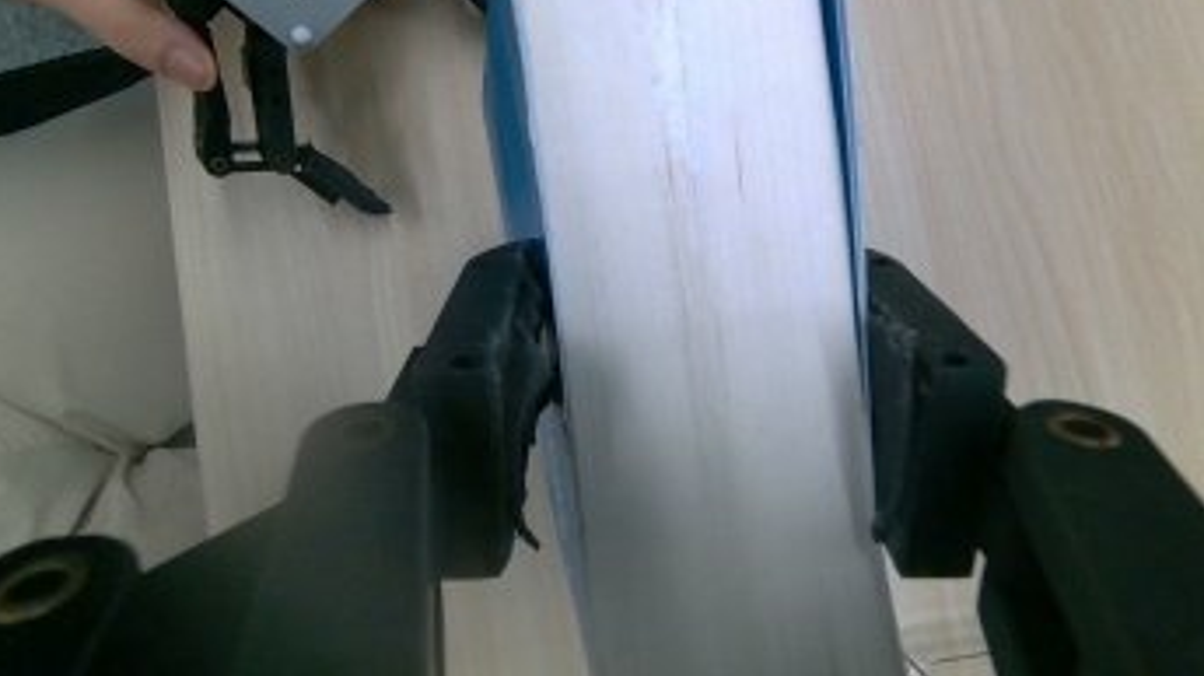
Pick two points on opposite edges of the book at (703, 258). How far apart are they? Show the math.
Physical span: about 3.5 cm
Edge pixels: (555, 271), (858, 245)
Span in pixels = sqrt((858 - 555)^2 + (271 - 245)^2) = 304 px
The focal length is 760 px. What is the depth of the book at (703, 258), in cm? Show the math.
Distance from the camera = focal length * physical span / span in pixels = 760 * 3.5 / 304 = 8.8 cm
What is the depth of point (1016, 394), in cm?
31.8
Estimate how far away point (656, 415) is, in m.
0.088
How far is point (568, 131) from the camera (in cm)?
8.8
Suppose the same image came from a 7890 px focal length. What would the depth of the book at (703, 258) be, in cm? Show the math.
Distance from the camera = focal length * physical span / span in pixels = 7890 * 3.5 / 304 = 90.8 cm
